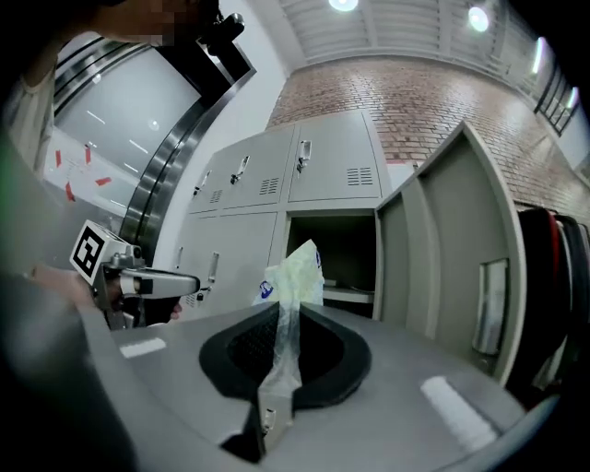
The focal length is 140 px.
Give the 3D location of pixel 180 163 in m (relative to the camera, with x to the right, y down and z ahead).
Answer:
(-0.637, -0.391, 0.593)

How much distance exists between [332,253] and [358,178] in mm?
349

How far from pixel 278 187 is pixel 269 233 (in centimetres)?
16.2

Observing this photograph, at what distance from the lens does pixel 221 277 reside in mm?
424

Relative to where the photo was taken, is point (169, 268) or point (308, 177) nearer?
point (308, 177)

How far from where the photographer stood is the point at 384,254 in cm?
27.9

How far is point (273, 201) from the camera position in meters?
0.44

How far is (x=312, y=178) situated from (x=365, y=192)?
0.536 ft

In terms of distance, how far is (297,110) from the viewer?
1.26 meters

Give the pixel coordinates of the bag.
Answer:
(296, 270)

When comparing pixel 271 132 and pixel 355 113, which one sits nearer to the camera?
pixel 355 113

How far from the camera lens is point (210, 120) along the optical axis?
715 mm

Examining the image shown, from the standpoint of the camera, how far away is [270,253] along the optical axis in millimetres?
389

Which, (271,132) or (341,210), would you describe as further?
(271,132)

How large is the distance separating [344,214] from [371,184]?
11.4 centimetres

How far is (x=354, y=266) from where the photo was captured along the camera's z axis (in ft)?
1.83

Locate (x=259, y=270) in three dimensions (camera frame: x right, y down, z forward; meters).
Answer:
(-0.102, 0.104, 0.384)

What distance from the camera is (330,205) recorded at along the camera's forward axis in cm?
36.8
